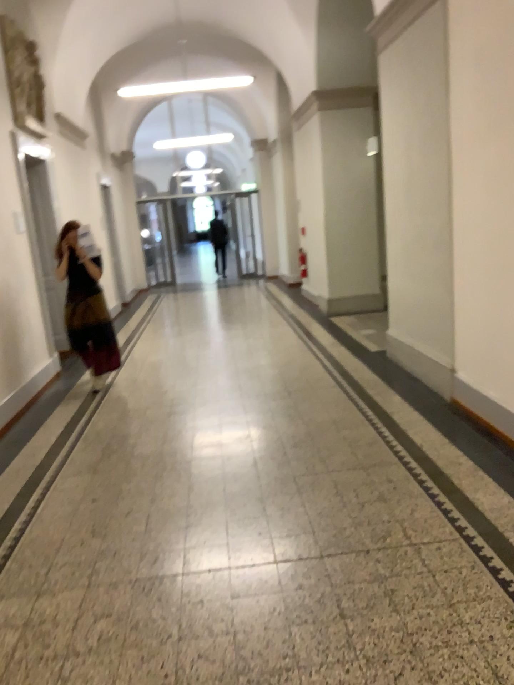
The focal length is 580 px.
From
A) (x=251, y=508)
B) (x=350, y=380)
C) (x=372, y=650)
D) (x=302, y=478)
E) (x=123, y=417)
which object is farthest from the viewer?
(x=350, y=380)

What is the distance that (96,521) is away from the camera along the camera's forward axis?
299cm

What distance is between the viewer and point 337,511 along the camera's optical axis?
2.88 meters

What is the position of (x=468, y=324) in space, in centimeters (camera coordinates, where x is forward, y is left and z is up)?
(384, -140, 11)

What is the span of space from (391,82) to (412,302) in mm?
1773

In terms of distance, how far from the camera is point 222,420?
4.36m

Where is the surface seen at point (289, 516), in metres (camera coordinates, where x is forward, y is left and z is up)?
(2.87, -0.15, -0.87)

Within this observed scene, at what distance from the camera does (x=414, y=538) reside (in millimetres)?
2582

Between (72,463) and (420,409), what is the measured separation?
2432mm

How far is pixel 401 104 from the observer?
14.9ft

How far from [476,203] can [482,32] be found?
99 centimetres

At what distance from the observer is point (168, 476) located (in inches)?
136

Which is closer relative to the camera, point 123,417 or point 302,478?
point 302,478

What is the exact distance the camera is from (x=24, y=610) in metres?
2.33

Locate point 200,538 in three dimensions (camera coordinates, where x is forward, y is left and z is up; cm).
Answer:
(274, 27, -94)

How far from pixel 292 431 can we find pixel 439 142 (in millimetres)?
2260

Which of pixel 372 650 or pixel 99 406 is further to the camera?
pixel 99 406

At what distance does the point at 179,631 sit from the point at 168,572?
0.38 m

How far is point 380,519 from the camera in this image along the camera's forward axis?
109 inches

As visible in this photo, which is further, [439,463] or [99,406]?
[99,406]

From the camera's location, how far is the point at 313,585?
231 centimetres

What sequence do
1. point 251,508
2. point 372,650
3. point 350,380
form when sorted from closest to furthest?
point 372,650 < point 251,508 < point 350,380

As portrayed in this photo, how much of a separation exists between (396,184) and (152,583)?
148 inches
